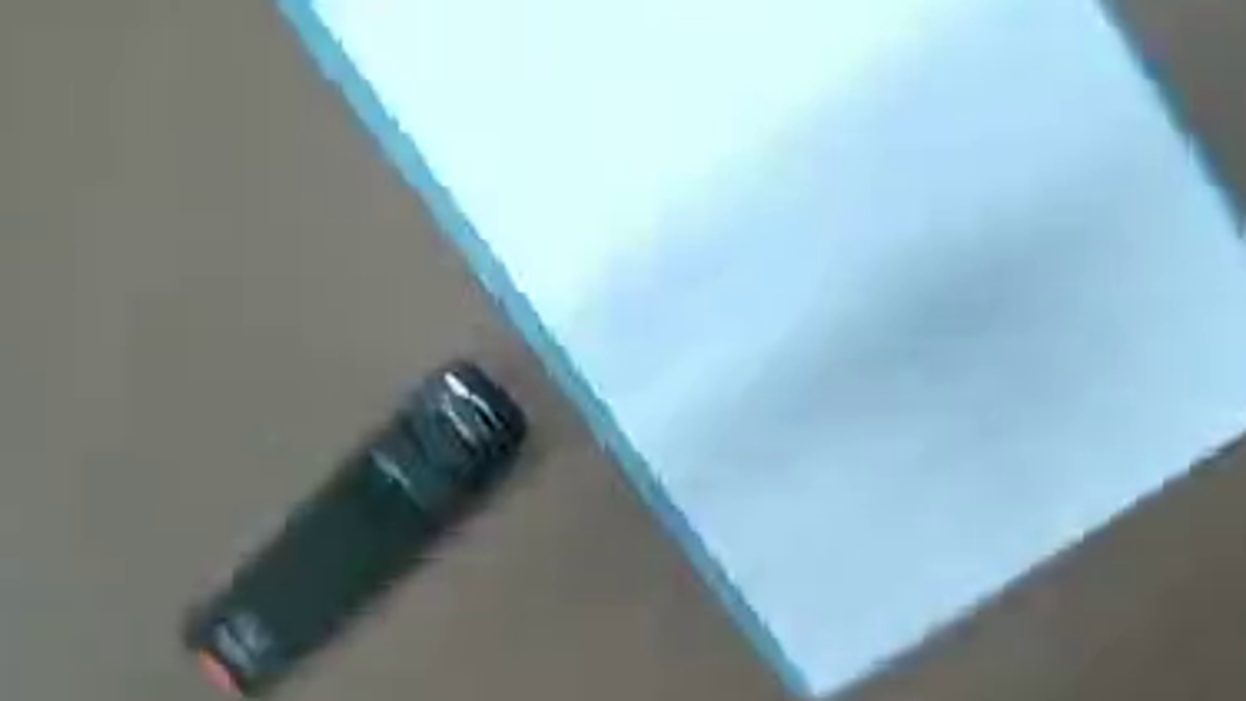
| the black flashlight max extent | 13.1 cm |
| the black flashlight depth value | 40.9 cm |
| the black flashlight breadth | 3.6 cm |
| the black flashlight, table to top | 7.2 cm |
